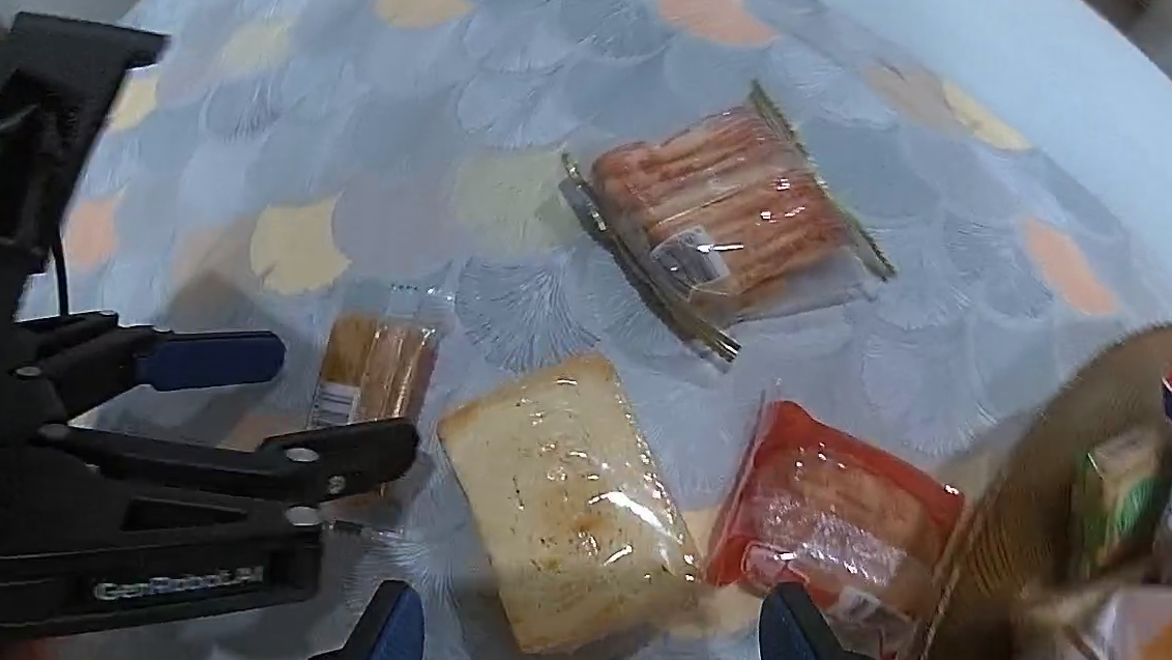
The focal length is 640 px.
If the image were flipped only top to bottom, which side of the red packet @ [826, 514] would the cracker pack be on, right or left?
a) left
b) right
a)
After turning the image a quarter turn clockwise, would the cracker pack sit above or below the red packet @ [826, 514]?
a) above
b) below
a)
